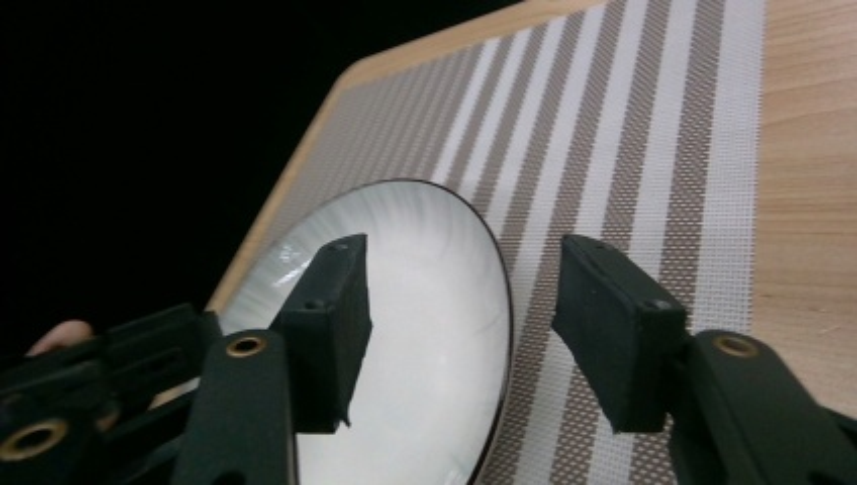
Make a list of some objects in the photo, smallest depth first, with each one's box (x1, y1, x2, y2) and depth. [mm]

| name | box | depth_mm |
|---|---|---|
| white plate | [220, 182, 511, 485] | 177 |
| striped placemat | [263, 0, 764, 483] | 192 |

